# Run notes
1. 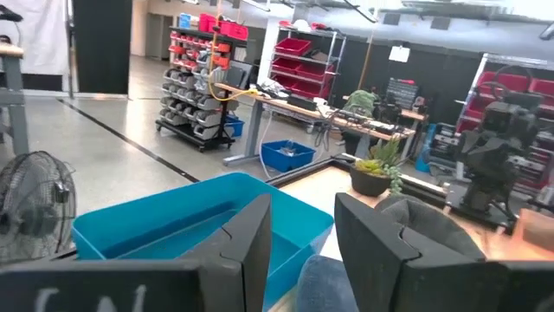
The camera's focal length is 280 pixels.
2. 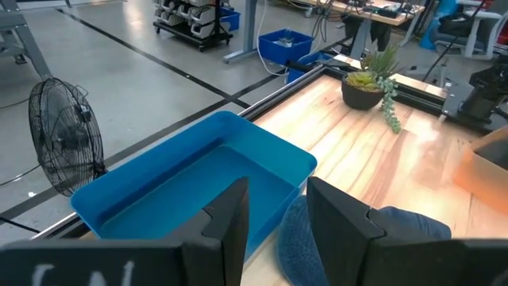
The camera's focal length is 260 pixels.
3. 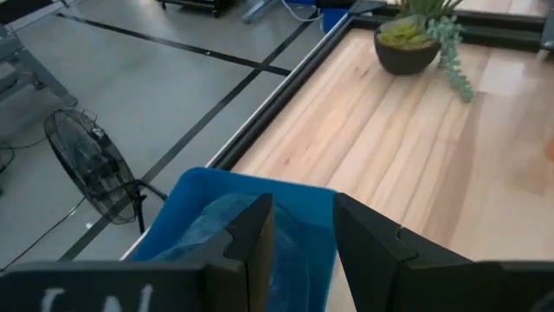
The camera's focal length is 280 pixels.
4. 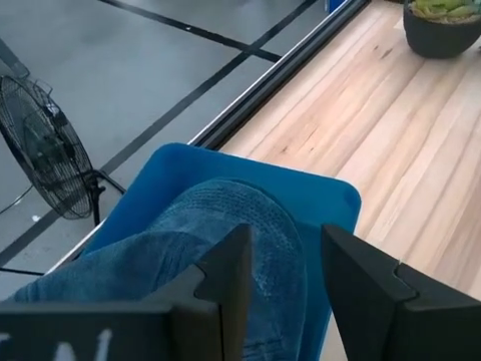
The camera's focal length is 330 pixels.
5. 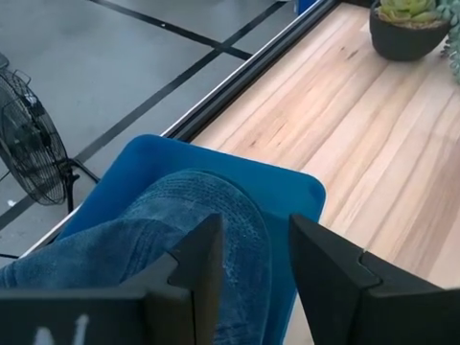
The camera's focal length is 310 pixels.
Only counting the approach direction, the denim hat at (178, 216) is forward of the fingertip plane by 11.1 cm.
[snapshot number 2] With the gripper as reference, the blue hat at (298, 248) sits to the right.
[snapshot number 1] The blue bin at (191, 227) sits 39.7 cm from the camera.
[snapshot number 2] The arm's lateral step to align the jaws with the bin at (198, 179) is 9.8 cm to the left.
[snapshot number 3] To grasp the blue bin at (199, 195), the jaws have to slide left.
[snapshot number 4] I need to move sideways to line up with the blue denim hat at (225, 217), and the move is 3.5 cm to the left.
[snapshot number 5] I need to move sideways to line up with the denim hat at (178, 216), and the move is 4.8 cm to the left.
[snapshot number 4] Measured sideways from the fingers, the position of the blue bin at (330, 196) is 4.7 cm to the right.
